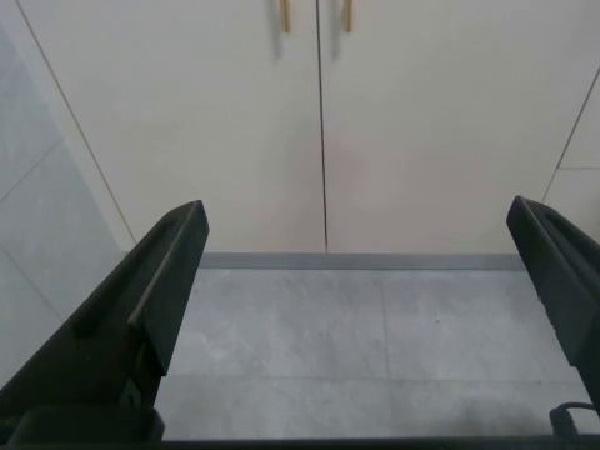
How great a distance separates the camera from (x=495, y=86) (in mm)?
605

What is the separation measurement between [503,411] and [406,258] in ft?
1.248

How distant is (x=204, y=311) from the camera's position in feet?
3.099

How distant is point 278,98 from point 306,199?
21.3cm

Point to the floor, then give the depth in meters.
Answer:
(344,338), 0.866 meters

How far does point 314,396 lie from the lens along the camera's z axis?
775mm

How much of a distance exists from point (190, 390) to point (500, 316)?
674 mm

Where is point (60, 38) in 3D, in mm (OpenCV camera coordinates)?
(-349, -273, 615)

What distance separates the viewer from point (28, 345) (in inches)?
25.53

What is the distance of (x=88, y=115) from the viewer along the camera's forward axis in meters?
0.699

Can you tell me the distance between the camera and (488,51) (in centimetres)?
57.1

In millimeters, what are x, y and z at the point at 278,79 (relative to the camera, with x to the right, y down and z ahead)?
(-33, -225, 630)

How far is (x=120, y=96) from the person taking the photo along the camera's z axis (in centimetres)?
67.1

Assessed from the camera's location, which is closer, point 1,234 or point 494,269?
point 1,234

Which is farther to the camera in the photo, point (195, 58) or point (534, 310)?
point (534, 310)

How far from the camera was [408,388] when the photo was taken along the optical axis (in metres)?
0.770

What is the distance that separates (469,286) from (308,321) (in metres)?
0.392
